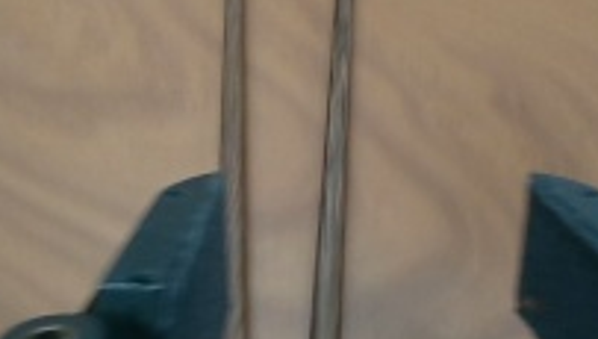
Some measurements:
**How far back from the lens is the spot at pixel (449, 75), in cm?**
around 18.3 centimeters

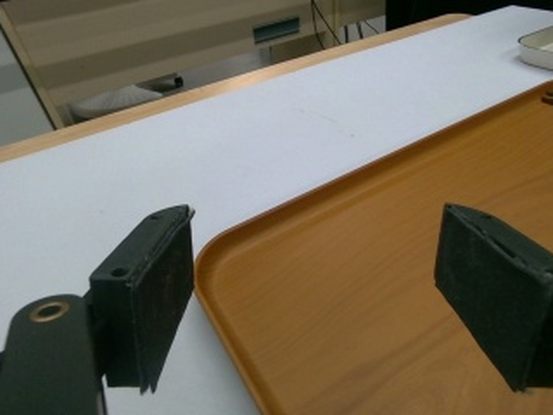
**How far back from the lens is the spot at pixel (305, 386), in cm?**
around 15.8 centimeters

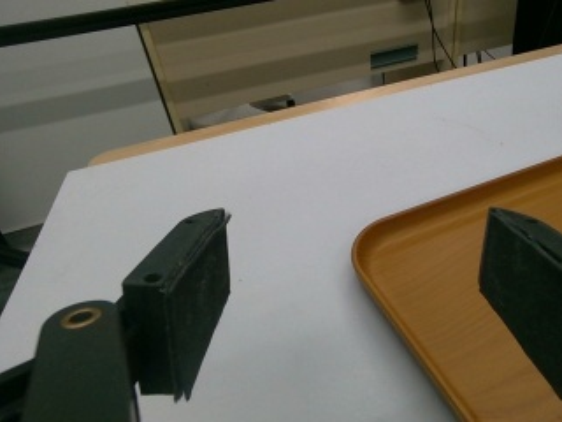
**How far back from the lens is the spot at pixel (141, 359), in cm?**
around 7.2 centimeters

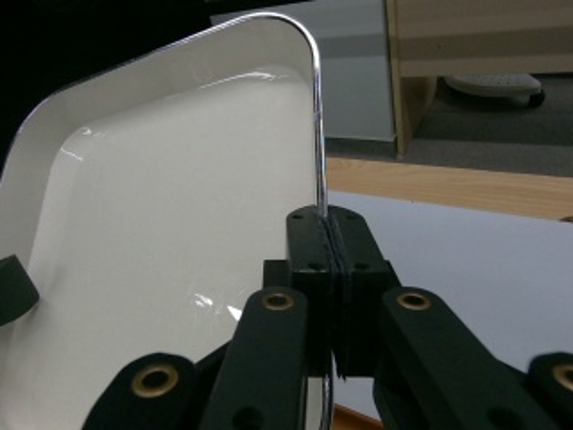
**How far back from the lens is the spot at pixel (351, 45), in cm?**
around 132.4 centimeters

